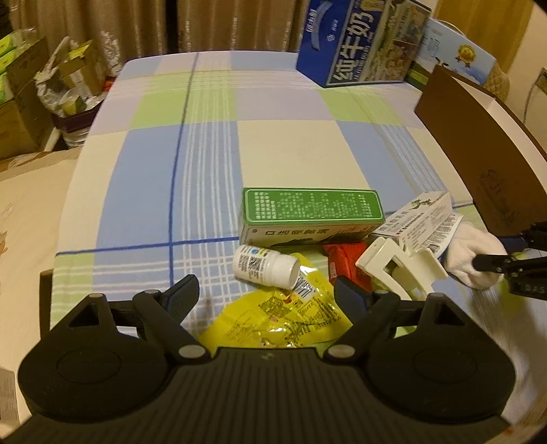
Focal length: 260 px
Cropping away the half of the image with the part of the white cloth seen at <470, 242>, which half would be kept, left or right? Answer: left
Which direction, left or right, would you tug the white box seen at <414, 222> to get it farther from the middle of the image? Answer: right
